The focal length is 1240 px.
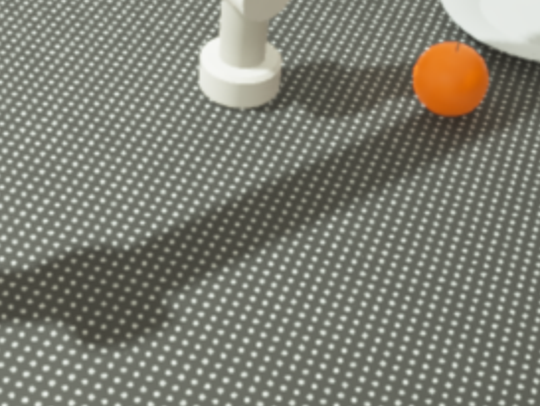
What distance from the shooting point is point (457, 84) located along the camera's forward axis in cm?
107.1

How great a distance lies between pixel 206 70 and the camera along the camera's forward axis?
1084 millimetres

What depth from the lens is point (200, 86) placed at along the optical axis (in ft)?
3.635

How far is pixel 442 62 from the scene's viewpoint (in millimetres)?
1076

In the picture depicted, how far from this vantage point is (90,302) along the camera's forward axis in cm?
92.0

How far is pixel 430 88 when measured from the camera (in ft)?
3.544
